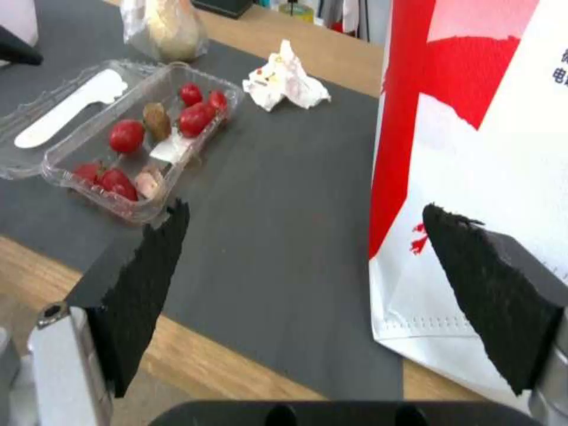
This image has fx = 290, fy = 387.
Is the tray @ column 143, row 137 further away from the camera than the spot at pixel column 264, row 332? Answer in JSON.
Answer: {"estimate": true}
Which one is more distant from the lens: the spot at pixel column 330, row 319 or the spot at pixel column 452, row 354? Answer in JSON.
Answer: {"estimate": "spot at pixel column 330, row 319"}
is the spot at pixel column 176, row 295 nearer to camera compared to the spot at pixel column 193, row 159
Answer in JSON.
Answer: {"estimate": true}
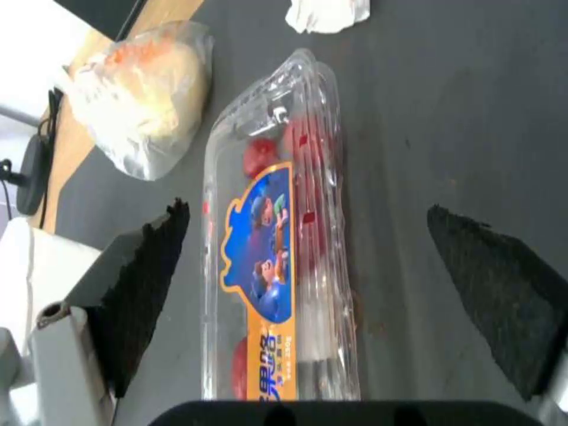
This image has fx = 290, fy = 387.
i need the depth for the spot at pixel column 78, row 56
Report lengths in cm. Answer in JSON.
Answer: {"estimate_cm": 63.4}
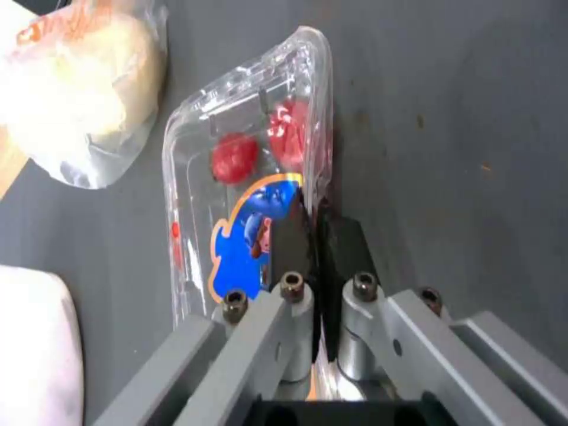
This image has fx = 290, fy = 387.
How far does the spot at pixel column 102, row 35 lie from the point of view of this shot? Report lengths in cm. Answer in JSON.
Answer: {"estimate_cm": 18.3}
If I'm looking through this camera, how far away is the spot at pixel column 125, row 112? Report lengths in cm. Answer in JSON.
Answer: {"estimate_cm": 19.7}
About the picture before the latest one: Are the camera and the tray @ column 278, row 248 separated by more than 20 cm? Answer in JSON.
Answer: {"estimate": false}
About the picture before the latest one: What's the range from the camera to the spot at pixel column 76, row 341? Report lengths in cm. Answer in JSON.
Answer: {"estimate_cm": 6.4}
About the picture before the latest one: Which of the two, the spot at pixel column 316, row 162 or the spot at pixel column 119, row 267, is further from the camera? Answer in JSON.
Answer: {"estimate": "spot at pixel column 316, row 162"}
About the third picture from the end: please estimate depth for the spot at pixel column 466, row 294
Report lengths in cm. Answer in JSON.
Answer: {"estimate_cm": 10.1}
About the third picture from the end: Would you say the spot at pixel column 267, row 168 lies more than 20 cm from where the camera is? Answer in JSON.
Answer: {"estimate": true}
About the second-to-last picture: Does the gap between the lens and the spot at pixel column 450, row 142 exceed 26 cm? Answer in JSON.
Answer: {"estimate": false}
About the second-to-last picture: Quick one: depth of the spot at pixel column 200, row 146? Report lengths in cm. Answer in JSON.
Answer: {"estimate_cm": 27.9}
